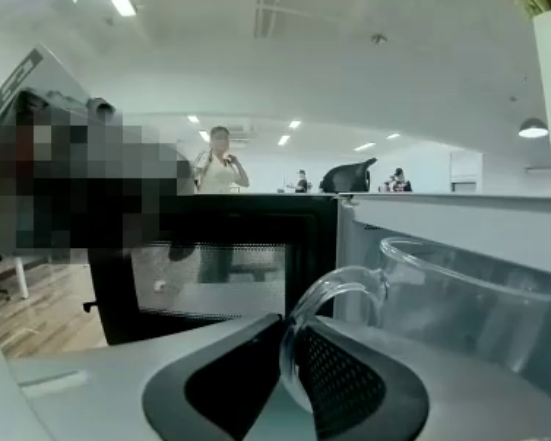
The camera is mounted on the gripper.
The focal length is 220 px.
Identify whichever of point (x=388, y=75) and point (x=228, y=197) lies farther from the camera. Point (x=388, y=75)
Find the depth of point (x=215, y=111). 9.4 feet
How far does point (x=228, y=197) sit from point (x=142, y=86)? 11.9 feet
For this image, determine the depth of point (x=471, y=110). 9.8 feet
